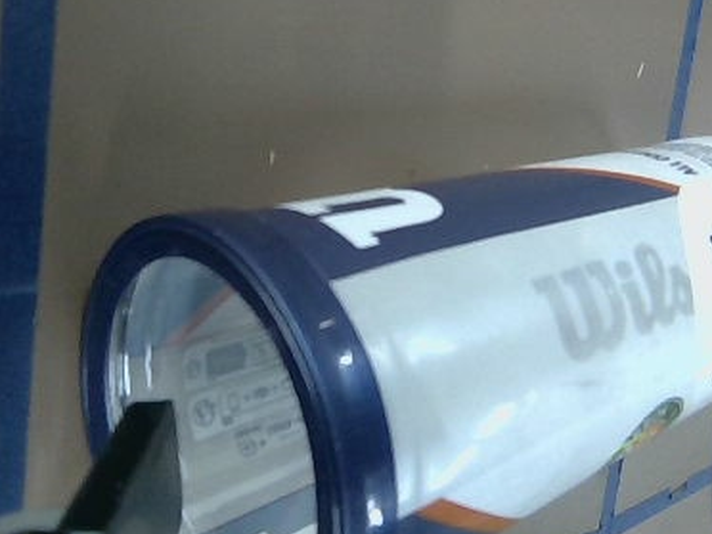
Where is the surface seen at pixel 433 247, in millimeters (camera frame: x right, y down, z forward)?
(14, -3, 157)

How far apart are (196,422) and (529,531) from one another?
17.4cm

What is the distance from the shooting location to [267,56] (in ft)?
0.627

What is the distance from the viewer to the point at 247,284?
13.6cm

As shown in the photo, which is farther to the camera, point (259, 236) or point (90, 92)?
point (90, 92)

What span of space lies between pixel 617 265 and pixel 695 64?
174 mm

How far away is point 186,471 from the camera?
0.584 ft

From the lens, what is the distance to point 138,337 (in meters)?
0.173

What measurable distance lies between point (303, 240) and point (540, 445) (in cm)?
5.8

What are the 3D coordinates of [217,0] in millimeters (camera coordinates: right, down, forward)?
(-28, -54, 179)

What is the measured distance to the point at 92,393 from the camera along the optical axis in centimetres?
17.8

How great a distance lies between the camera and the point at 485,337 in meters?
0.154

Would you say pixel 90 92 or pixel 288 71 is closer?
pixel 90 92

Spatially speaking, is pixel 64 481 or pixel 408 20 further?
pixel 408 20

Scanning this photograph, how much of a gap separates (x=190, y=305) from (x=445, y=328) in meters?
0.053

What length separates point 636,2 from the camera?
28.6 centimetres

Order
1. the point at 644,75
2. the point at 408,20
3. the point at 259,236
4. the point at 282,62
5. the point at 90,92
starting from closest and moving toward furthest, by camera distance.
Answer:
the point at 259,236 → the point at 90,92 → the point at 282,62 → the point at 408,20 → the point at 644,75

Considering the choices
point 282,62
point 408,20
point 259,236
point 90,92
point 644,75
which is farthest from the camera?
point 644,75

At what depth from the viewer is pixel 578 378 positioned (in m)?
0.169

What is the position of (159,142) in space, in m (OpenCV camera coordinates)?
(-0.039, -0.025, 0.178)

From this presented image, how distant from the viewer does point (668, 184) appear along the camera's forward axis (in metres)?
0.212

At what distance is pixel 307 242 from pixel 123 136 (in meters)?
0.051

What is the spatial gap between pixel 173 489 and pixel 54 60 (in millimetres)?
78
